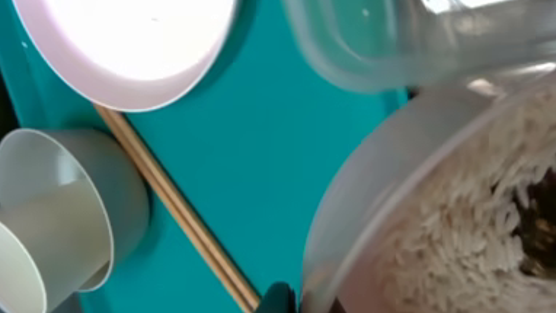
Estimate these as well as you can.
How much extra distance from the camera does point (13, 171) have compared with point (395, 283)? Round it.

24 centimeters

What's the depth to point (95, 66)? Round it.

31 centimeters

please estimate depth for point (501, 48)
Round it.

20 centimeters

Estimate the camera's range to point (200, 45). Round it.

27 centimeters

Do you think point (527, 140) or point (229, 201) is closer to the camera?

point (527, 140)

